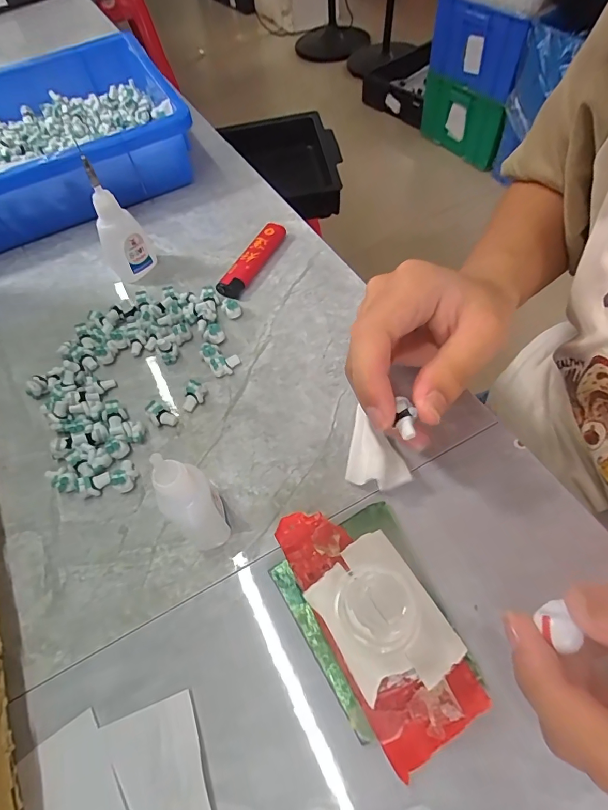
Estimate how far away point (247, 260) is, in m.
0.315
